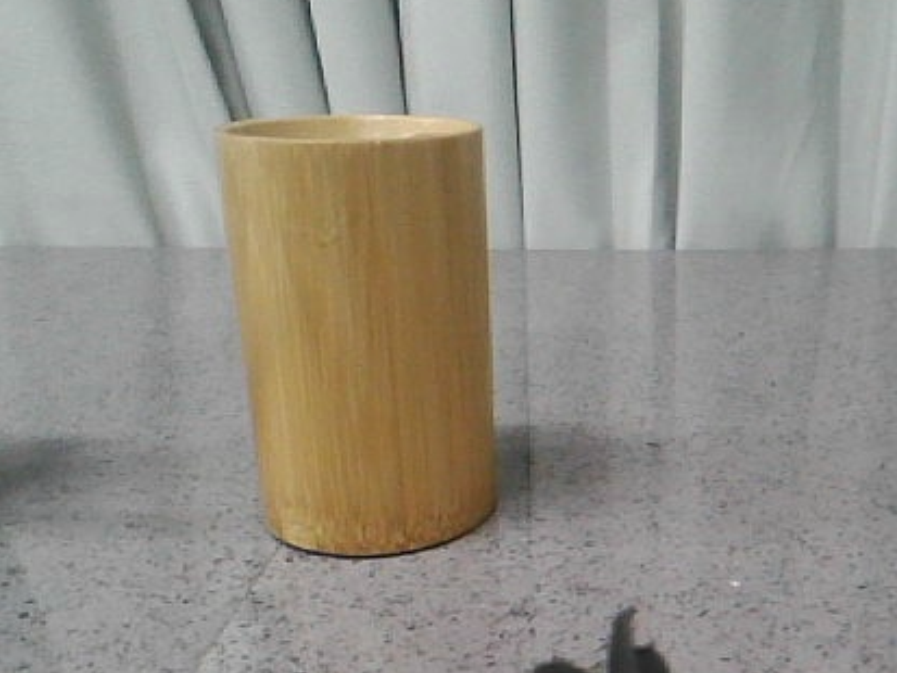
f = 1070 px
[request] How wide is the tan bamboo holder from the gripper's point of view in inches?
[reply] 3.0 inches
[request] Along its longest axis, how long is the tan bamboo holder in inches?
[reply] 5.9 inches
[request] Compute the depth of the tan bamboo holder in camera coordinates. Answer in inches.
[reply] 12.0 inches
